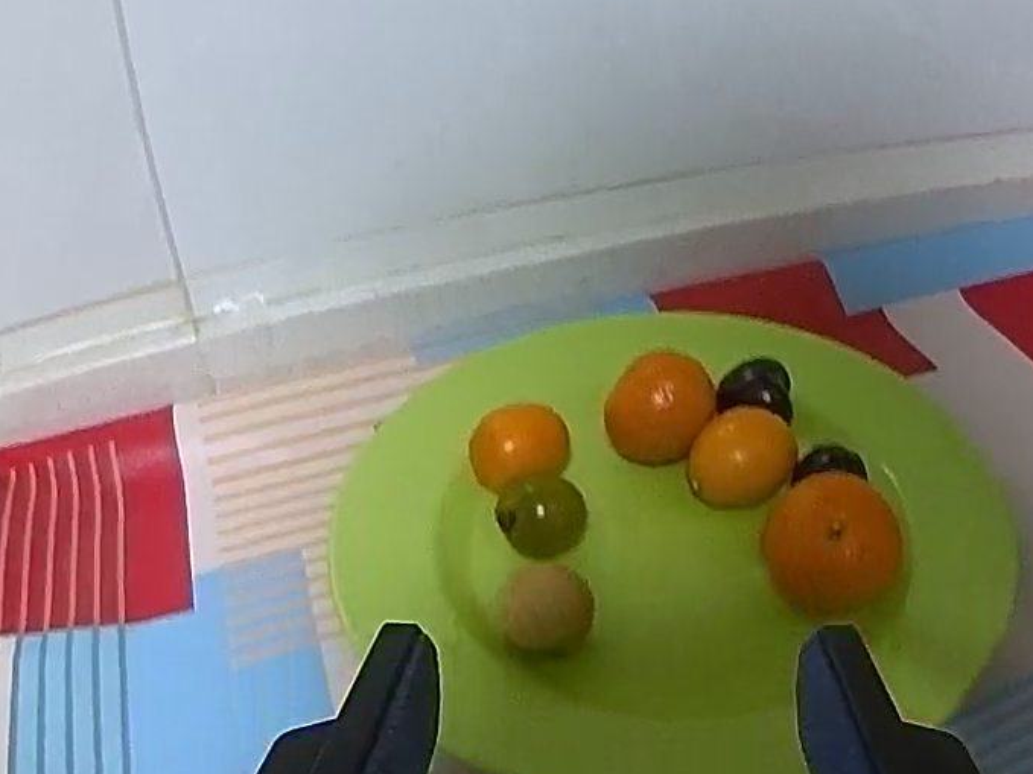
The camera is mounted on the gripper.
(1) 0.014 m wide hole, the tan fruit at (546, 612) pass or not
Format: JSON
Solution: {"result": false}
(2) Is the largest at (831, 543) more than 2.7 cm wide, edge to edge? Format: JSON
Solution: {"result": true}
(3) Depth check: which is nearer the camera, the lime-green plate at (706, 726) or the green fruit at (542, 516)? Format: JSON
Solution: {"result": "lime-green plate"}
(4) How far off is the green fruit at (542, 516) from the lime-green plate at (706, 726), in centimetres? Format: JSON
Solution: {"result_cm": 8}
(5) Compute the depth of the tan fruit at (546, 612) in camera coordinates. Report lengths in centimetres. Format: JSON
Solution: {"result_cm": 26}
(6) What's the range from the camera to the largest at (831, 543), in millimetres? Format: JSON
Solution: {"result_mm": 257}
